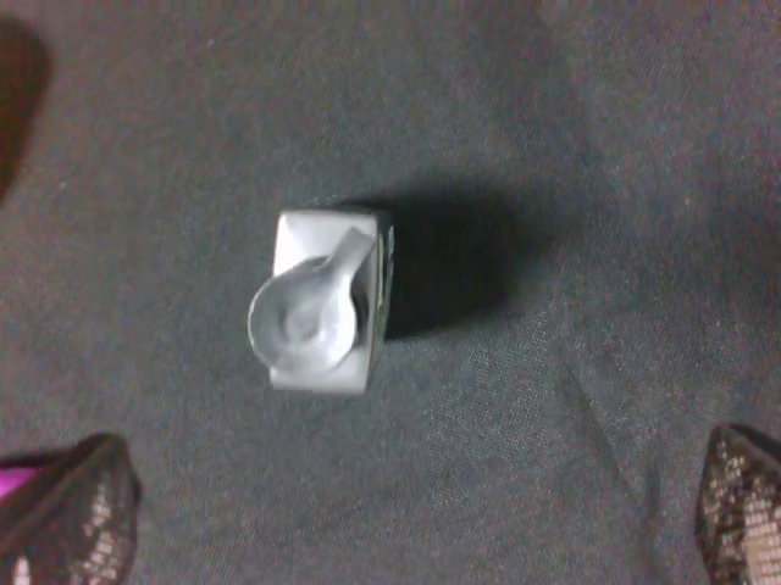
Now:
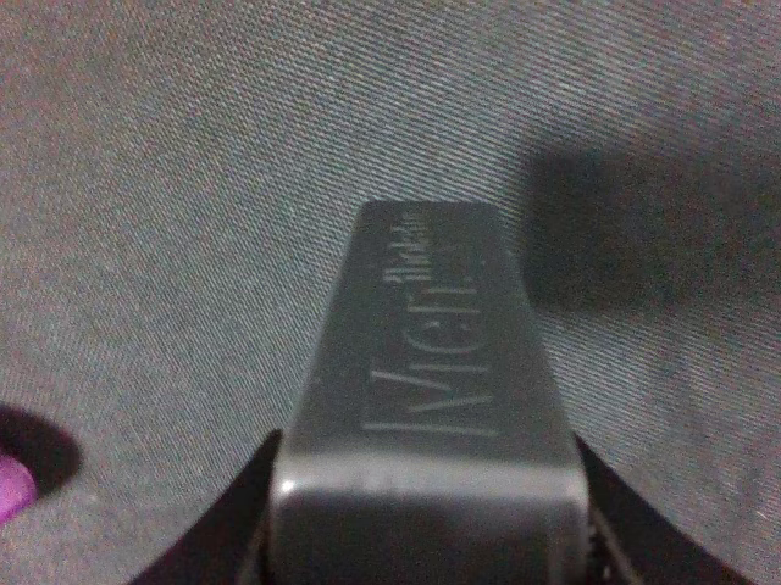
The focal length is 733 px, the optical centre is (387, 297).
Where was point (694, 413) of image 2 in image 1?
[594, 425]
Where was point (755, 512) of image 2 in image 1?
[657, 507]
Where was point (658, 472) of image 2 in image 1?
[575, 476]
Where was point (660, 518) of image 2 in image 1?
on the gripper
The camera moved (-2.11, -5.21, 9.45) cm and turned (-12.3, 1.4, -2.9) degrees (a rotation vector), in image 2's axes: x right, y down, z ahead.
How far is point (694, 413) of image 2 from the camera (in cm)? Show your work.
Match in image 1: (594, 425)
Lens distortion: small
Corrected for the turn = (594, 425) rotated by (12.3, -1.4, 2.9) degrees = (569, 276)
Shift in y = 276 - 413 = -137 px
Pixels from centre = 276 - 297 = -21 px
Depth = (focal length × move down - pixels from centre × move ahead) / shift = (733 × (-5.21) - (-21) × 9.45) / (-137) = (-3818.93 - (-198.45)) / (-137) = -3620.48 / (-137) = 26.4 cm
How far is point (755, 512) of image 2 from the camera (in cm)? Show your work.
Match in image 1: (657, 507)
Lens distortion: small
Corrected for the turn = (657, 507) rotated by (12.3, -1.4, 2.9) degrees = (620, 355)
Shift in y = 355 - 512 = -157 px
Pixels from centre = 355 - 297 = 58 px
Depth = (focal length × move down - pixels from centre × move ahead) / shift = (733 × (-5.21) - 58 × 9.45) / (-157) = (-3818.93 - 548.1) / (-157) = -4367.03 / (-157) = 27.8 cm
